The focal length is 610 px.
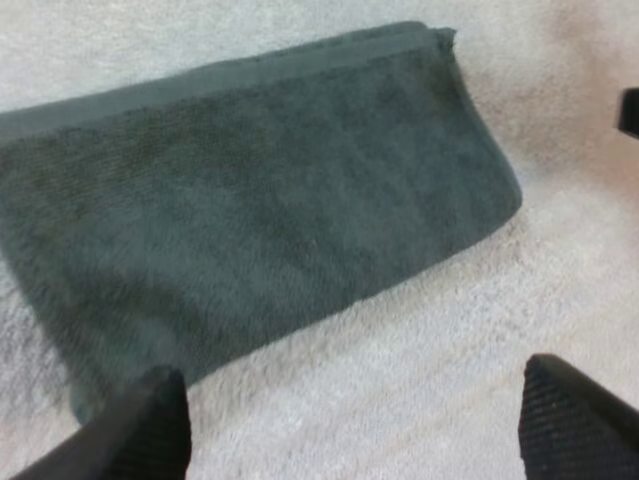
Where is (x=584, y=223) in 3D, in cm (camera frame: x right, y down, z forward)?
(18.8, -2.0, 45.5)

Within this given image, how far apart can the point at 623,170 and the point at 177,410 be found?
0.48 meters

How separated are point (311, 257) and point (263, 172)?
5.3cm

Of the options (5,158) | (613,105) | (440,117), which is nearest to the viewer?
(5,158)

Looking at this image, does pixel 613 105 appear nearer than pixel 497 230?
No

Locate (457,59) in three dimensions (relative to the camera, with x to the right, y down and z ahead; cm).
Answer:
(8.4, -12.9, 41.1)

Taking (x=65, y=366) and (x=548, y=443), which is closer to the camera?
(x=548, y=443)

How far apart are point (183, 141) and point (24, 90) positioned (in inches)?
2.84

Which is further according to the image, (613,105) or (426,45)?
(613,105)

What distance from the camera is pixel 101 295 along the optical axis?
0.28 m

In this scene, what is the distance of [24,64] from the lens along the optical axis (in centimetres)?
27.1

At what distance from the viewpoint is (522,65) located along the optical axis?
445 mm

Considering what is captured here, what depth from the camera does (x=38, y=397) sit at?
259 millimetres

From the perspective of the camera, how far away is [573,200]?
0.45 m

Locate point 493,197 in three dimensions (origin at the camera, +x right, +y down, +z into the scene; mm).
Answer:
(108, -36, 408)

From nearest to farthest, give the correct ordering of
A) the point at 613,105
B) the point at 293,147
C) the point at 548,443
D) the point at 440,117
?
the point at 548,443 → the point at 293,147 → the point at 440,117 → the point at 613,105

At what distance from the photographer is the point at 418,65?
1.278ft

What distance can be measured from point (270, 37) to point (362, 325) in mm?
168

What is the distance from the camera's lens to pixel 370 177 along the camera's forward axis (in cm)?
35.8

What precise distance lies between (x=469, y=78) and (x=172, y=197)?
8.90 inches

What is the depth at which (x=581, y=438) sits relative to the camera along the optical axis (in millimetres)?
83

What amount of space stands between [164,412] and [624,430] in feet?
0.20

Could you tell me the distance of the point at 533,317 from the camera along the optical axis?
16.26 inches
